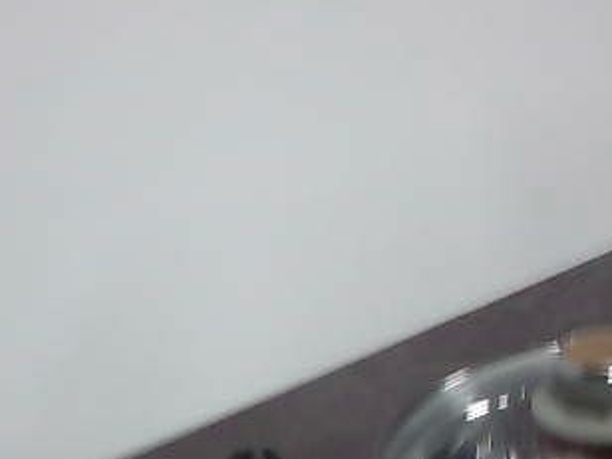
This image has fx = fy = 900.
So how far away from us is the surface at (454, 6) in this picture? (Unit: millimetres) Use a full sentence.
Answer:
The distance between the lens and the surface at (454, 6) is 910 mm.
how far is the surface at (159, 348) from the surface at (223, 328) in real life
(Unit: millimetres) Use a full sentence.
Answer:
The straight-line distance between the surface at (223, 328) and the surface at (159, 348) is 67 mm.
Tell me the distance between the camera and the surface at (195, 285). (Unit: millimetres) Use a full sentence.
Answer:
The surface at (195, 285) has a depth from the camera of 853 mm.
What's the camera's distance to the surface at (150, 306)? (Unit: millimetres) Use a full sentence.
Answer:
In camera coordinates, the surface at (150, 306) has a depth of 836 mm.
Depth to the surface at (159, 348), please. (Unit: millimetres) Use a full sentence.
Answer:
By my estimate, the surface at (159, 348) is 849 mm from the camera.
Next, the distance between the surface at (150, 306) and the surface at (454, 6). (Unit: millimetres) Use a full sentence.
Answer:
The actual distance between the surface at (150, 306) and the surface at (454, 6) is close to 415 mm.
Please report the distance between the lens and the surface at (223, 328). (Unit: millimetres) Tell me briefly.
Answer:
The depth of the surface at (223, 328) is 877 mm.
